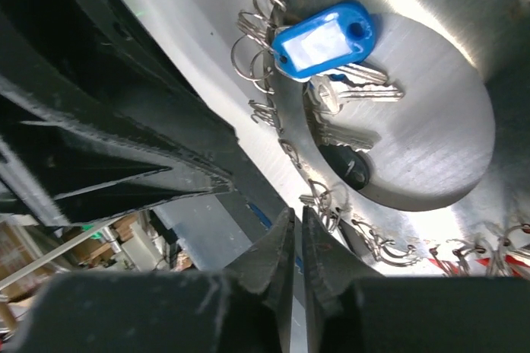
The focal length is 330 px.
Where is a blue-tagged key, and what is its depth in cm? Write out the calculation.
Location: (326, 42)
Edges: (316, 15), (332, 68)
Apparent size = √((332 - 316)² + (68 - 15)²) = 55 px
Actual size ≈ 2.1 cm
Distance from the camera = focal length · actual size / apparent size = 330 · 2.1 / 55 = 12.6 cm
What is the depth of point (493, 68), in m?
0.102
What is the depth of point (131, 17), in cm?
28.2
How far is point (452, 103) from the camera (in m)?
0.118
